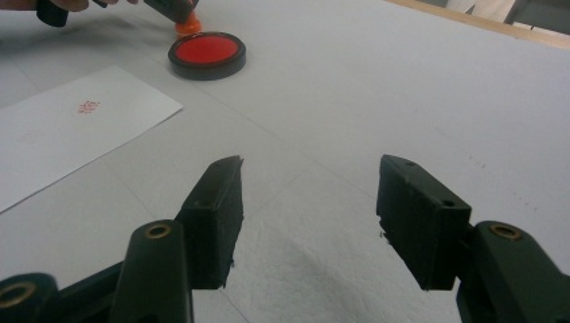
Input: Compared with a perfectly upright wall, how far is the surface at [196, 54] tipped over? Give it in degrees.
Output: 89
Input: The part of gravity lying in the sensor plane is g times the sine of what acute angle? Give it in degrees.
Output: 43
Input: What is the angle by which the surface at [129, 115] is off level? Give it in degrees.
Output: 0
